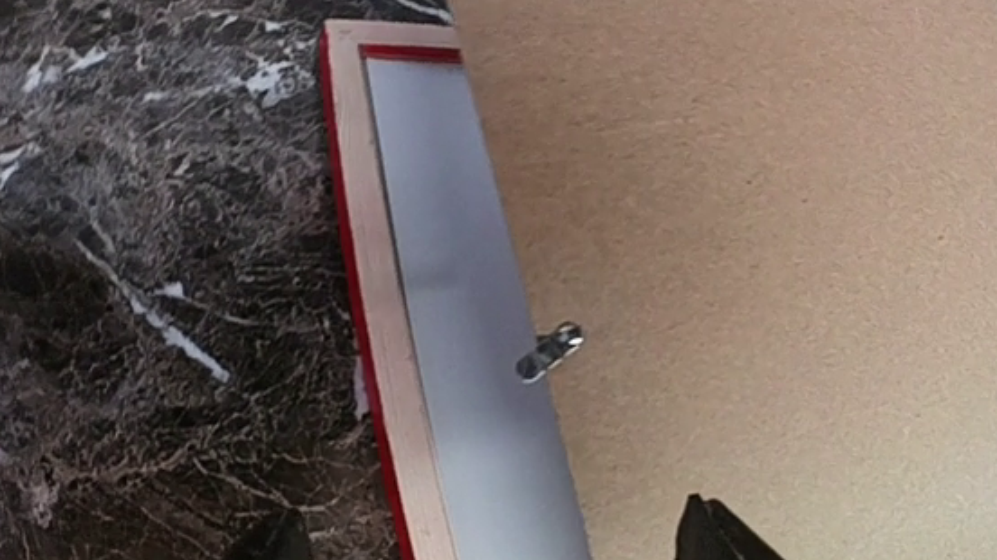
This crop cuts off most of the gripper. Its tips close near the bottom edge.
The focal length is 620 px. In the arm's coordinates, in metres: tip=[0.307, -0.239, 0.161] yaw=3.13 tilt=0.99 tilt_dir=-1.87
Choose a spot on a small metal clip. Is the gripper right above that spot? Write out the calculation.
Small metal clip: at (555, 345)
Spot straight below the gripper: (345, 532)
Gap right in the image ≈ 0.042 m
Gap up in the image ≈ 0.054 m
Image right, in the arm's axes = (cos(yaw), sin(yaw)) = (cos(3.13), sin(3.13)) = (-1.000, 0.012)
Image up, in the arm's axes = (-sin(yaw), cos(yaw)) = (-0.012, -1.000)
Move = gap right × image right + gap up × image up = 0.042 × (-1.000, 0.012) + 0.054 × (-0.012, -1.000) = (-0.043, -0.053) m
Goal = tip + move = (0.307, -0.239) + (-0.043, -0.053) = (0.264, -0.292) m
Distance to move = √((-0.043)² + (-0.053)²) = 0.068 m
Lined up (within 0.02 m)? 0.068 ≥ 0.02, so no
